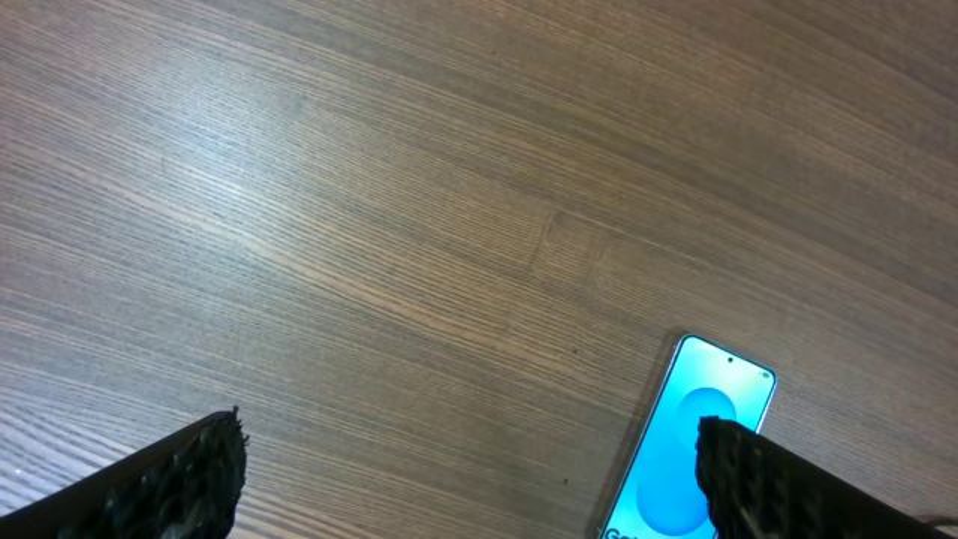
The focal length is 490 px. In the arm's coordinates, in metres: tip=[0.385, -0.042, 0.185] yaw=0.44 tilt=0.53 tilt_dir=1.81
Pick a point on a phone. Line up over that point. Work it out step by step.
Phone: pixel (716, 384)
Where the gripper would land: (439, 346)
Offset right in the image ~ 0.175 m
Offset up in the image ~ -0.024 m
Image right, in the arm's axes = (cos(yaw), sin(yaw)) = (cos(0.44), sin(0.44)) = (0.905, 0.426)
Image up, in the arm's axes = (-sin(yaw), cos(yaw)) = (-0.426, 0.905)
Move = offset right * image right + offset up * image up = 0.175 * (0.905, 0.426) + (-0.024) * (-0.426, 0.905) = (0.169, 0.053) m
Goal = tip + move = (0.385, -0.042) + (0.169, 0.053) = (0.554, 0.011) m
Length of the move = sqrt(0.169**2 + 0.053**2) = 0.177 m
Lined up before the move (within 0.02 m)? 0.177 >= 0.02, so no
